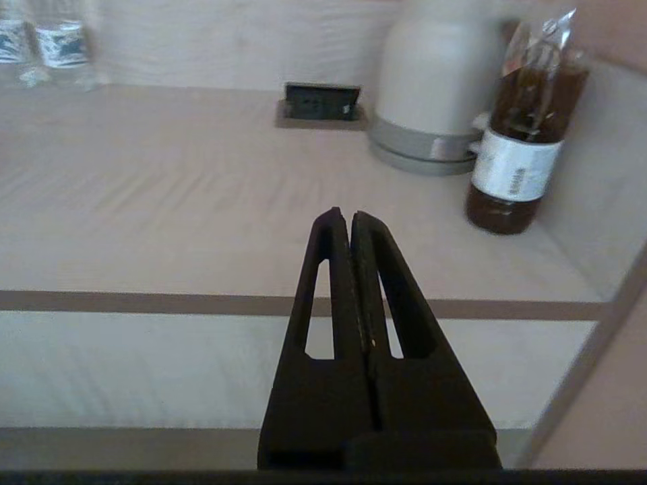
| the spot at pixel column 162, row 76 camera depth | 713 millimeters. |
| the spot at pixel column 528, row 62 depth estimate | 323 millimeters. |
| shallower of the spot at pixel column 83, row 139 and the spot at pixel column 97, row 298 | The spot at pixel column 97, row 298. |
